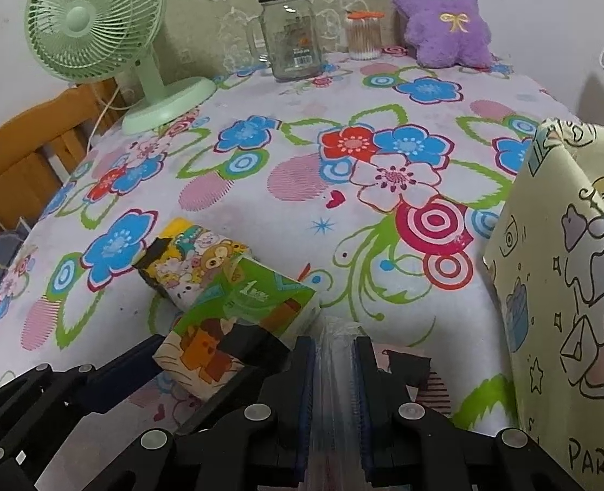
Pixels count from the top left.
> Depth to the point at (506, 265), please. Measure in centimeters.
Roughly 13 cm from the viewpoint.
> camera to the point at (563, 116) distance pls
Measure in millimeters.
It's roughly 274 mm from the lens.
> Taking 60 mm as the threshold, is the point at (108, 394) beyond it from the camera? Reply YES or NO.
YES.
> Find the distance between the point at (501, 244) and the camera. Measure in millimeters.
The depth is 135 mm.
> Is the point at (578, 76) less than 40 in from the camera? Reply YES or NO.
YES.
